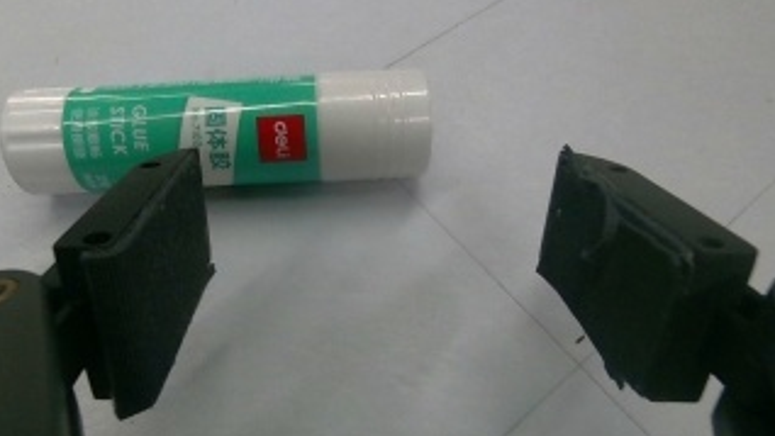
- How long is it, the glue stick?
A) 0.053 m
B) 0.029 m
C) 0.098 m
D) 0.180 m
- C)
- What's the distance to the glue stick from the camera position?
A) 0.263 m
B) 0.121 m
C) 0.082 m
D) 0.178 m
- B)
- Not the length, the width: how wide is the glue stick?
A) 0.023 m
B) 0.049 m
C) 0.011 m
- A)
